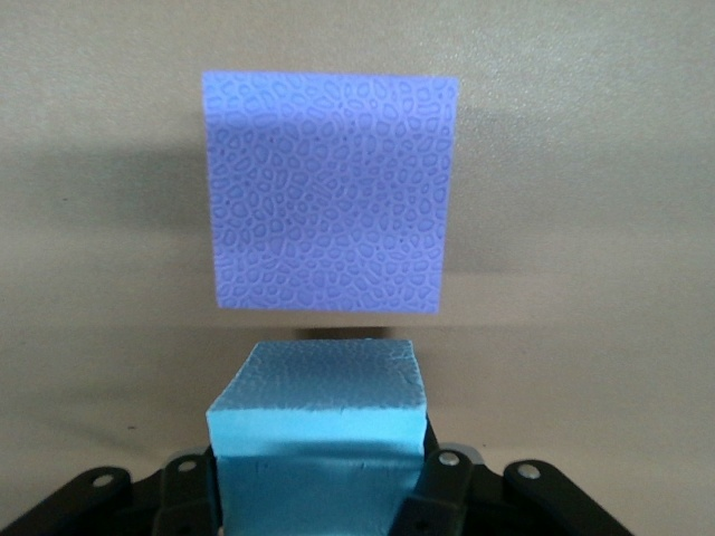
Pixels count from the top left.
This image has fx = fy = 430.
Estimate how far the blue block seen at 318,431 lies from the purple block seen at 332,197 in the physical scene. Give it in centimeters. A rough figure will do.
6 centimeters.

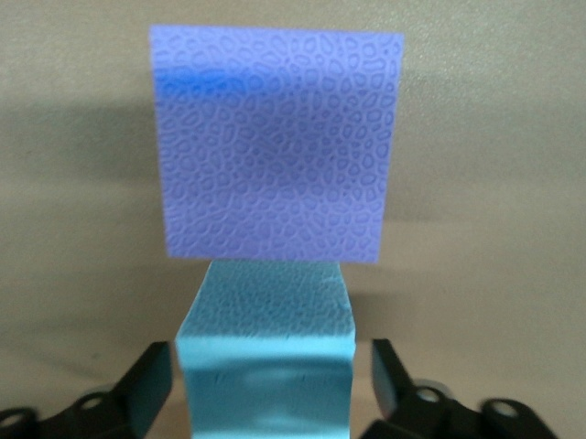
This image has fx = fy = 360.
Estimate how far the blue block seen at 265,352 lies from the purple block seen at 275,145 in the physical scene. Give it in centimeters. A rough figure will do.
7 centimeters.

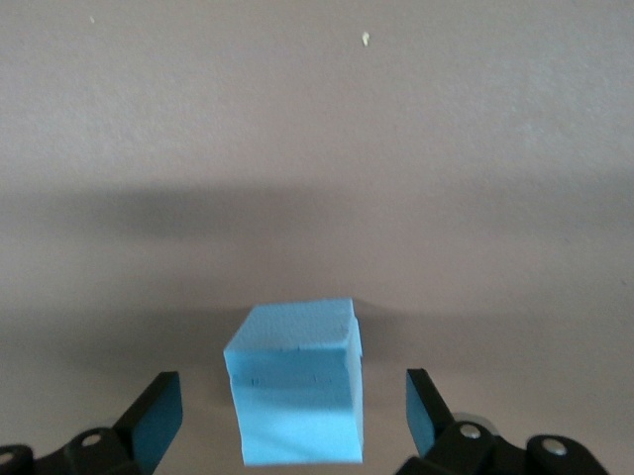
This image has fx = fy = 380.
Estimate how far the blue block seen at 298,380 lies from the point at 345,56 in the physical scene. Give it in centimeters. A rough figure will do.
16 centimeters.

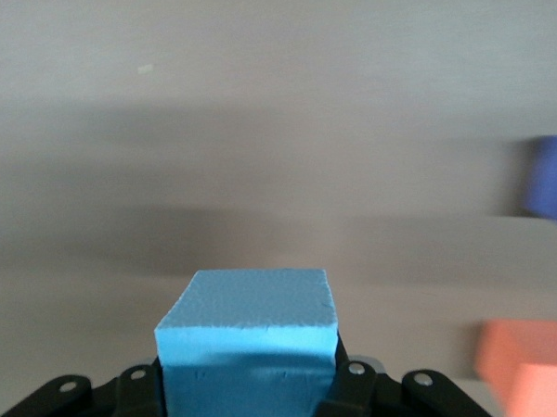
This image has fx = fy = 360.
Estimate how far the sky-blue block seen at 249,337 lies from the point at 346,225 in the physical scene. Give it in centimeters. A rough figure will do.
21 centimeters.

